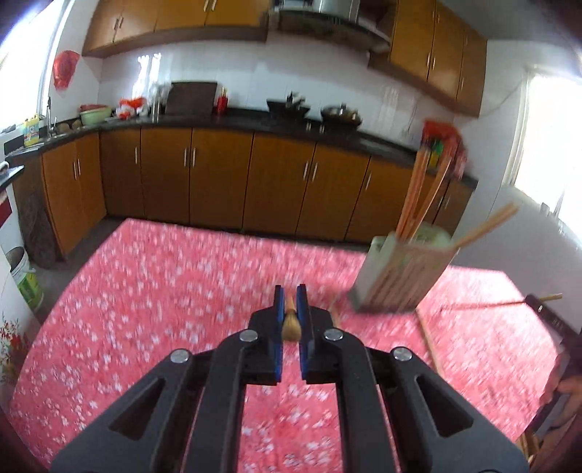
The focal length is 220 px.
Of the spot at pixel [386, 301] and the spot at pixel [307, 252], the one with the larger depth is the spot at pixel [307, 252].
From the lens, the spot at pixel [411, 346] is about 0.9 ft away.
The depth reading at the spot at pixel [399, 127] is 5.6 ft.
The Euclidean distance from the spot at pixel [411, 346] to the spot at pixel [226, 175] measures 4.2 ft.
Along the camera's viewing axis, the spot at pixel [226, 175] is 4.3 ft out.
